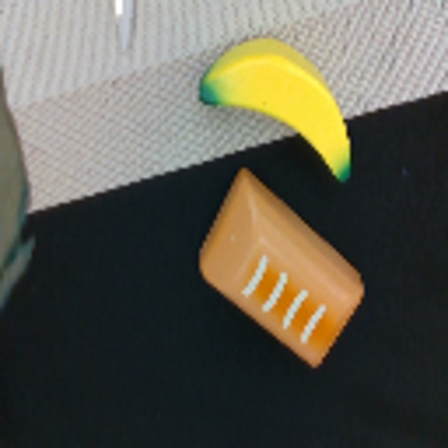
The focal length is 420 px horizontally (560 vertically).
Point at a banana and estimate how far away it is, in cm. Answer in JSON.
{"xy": [288, 99], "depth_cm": 19.9}
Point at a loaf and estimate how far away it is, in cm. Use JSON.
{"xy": [281, 267], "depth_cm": 22.2}
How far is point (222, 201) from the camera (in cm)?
24.0
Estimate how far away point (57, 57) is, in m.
0.216
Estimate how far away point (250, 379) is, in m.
0.277
